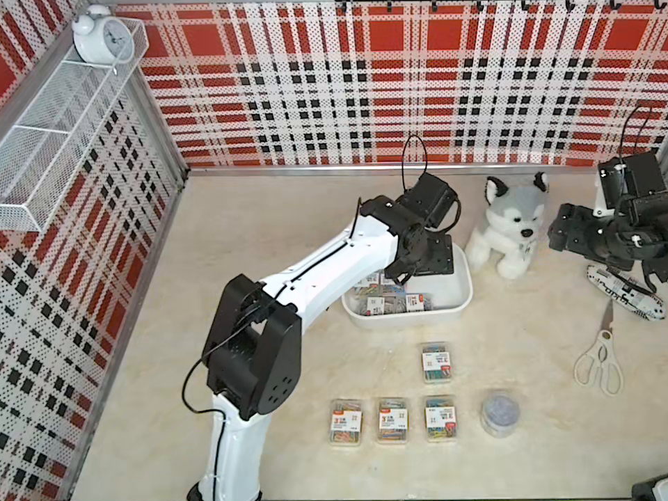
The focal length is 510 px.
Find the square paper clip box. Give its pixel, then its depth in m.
(440, 414), 0.844 m
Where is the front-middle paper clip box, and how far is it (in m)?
(348, 413), 0.847 m
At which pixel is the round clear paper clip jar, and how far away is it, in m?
(499, 413), 0.842 m
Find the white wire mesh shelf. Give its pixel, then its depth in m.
(20, 185), 0.696 m
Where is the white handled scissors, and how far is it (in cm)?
(602, 360), 92.3 cm
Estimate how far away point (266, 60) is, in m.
1.051
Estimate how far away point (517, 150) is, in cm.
127.4
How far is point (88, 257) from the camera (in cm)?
93.0
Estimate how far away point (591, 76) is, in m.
1.100
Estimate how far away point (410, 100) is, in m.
1.158
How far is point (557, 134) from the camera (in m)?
1.237
